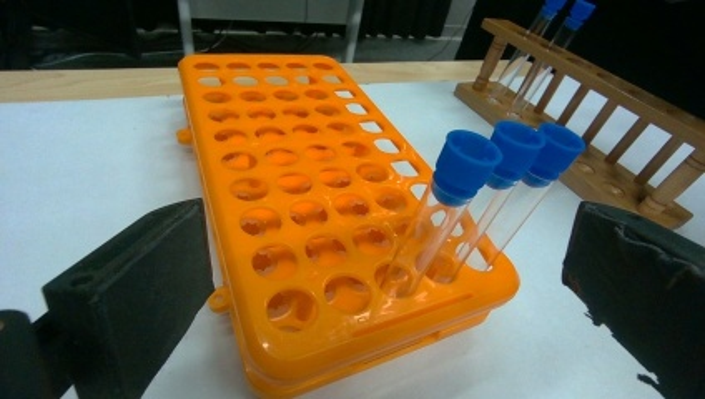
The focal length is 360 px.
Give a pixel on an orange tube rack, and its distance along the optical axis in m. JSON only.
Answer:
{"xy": [283, 157], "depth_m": 0.201}

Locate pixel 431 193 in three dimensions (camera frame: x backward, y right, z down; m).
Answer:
(-0.114, 0.025, -0.002)

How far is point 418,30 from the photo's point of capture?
2504 mm

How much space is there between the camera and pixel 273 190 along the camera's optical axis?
0.176 metres

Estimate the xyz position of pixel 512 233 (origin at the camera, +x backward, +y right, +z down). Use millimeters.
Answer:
(-151, 67, 14)

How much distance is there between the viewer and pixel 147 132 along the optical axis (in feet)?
0.881

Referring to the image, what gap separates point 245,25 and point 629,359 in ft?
7.235

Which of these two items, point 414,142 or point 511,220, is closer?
point 511,220

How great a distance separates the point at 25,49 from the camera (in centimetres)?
139.4

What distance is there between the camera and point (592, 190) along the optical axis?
0.993 feet

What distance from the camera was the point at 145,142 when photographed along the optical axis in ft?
0.853

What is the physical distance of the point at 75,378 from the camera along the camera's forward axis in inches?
2.18

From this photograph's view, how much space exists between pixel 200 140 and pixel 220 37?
78.21 inches

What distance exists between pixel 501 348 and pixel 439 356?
36 mm

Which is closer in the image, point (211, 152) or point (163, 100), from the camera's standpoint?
point (211, 152)

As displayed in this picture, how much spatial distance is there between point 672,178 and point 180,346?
1.111ft

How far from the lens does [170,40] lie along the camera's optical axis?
1.821 metres

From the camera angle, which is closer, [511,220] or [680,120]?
[511,220]
